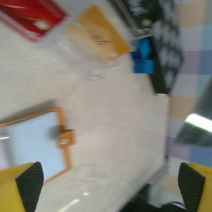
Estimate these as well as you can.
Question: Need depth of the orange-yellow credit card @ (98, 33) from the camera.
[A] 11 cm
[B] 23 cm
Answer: [B] 23 cm

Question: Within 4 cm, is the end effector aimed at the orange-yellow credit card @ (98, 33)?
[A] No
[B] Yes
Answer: [A] No

